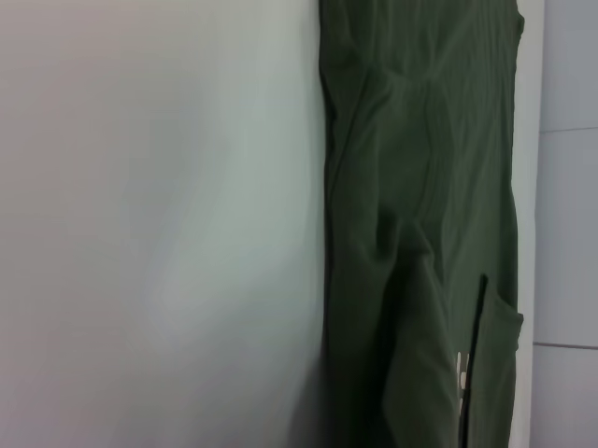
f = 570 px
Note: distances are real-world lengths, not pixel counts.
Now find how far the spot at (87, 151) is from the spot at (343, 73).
about 0.13 m
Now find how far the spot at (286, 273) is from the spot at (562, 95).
about 0.98 m
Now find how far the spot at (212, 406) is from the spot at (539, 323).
about 0.85 m
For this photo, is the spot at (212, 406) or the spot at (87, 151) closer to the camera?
the spot at (87, 151)
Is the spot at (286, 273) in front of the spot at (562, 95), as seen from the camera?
yes
